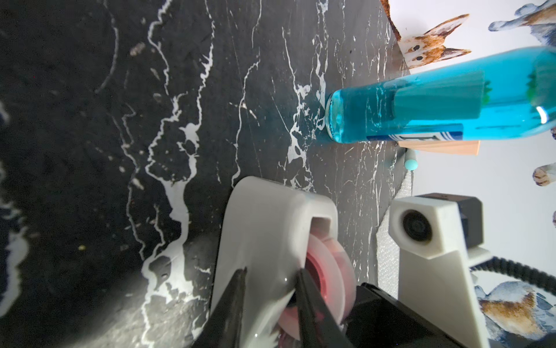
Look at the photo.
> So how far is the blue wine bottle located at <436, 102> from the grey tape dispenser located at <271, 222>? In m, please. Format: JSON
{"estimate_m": 0.142}
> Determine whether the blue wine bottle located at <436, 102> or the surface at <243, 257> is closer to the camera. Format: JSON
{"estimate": "surface at <243, 257>"}
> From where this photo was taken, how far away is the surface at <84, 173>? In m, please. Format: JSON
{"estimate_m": 0.072}
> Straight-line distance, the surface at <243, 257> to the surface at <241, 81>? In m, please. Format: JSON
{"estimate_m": 0.095}
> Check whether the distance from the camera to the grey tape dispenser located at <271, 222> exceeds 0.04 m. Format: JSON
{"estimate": true}
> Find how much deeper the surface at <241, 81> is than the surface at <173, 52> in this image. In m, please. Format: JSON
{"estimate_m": 0.029}
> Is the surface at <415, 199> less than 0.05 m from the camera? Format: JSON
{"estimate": false}
